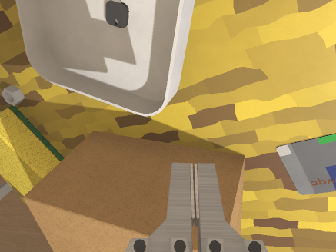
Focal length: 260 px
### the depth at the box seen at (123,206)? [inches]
It's roughly 7.7 in from the lens.

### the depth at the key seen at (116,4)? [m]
Close to 0.186 m.

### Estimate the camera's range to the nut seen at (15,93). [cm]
28.8 cm or so.

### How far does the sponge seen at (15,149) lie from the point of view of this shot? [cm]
Close to 29.9 cm.

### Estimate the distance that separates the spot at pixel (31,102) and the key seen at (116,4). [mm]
Approximately 173 mm.

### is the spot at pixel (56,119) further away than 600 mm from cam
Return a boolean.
false

